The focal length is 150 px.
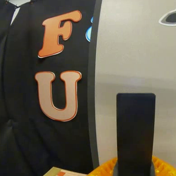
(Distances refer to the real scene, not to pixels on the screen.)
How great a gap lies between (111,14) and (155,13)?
50mm

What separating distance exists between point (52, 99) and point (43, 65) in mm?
224

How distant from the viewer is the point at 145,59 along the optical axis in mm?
140

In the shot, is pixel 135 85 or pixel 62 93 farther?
pixel 62 93

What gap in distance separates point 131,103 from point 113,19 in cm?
10.9

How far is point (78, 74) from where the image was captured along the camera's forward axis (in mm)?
773

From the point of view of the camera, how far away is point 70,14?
0.809 meters

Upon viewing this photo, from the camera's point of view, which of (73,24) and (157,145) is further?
(73,24)

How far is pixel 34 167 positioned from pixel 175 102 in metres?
1.082

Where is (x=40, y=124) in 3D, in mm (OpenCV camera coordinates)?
(-301, 238, 855)

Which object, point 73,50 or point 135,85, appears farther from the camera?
point 73,50

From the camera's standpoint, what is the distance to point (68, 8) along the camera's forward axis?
819mm

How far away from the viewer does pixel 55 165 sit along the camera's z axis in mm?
852

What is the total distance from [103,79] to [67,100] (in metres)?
0.660

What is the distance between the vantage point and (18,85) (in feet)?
2.929

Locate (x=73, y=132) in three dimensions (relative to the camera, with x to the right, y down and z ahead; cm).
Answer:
(-9.3, 27.6, 79.9)

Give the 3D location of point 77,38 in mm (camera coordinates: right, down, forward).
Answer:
(-71, -306, 782)

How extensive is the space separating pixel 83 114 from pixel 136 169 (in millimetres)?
683

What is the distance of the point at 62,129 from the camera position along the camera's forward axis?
81.8 centimetres

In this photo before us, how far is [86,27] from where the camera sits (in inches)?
30.49

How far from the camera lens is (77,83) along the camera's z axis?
783mm
